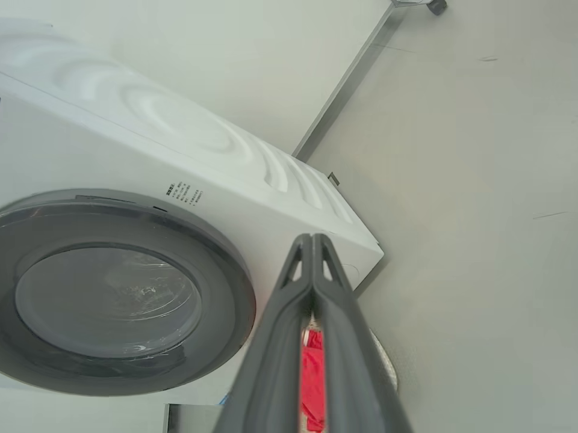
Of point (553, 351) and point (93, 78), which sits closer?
point (553, 351)

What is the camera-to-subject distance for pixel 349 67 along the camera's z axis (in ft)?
3.362

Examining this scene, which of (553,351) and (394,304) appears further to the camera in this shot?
(394,304)

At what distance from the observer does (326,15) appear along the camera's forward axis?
36.76 inches

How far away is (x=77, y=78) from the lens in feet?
1.608

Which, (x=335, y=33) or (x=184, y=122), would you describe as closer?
(x=184, y=122)

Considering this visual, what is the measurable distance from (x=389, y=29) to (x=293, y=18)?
1.223 feet

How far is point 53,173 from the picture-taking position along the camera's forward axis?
412 mm

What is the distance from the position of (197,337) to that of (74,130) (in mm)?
436

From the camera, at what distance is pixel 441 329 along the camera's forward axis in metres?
0.486

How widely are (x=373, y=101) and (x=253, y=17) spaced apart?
441 millimetres

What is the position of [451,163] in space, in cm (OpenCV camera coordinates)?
(34.2, -11.3, 61.3)

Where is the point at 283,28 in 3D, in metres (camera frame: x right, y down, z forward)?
(-0.015, -0.574, 0.935)

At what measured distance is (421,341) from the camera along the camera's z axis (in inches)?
19.97

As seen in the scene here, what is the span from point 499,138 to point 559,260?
261 mm

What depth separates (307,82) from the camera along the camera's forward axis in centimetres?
102.4

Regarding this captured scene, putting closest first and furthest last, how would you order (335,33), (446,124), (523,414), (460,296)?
1. (523,414)
2. (460,296)
3. (446,124)
4. (335,33)

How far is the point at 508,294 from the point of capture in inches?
16.52

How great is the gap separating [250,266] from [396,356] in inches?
12.97

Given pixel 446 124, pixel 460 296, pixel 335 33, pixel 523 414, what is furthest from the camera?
pixel 335 33

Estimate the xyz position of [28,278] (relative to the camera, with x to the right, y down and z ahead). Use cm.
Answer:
(-41.5, 9.9, 46.5)

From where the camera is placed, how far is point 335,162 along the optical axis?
3.362 feet

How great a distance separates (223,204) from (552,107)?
0.573 m
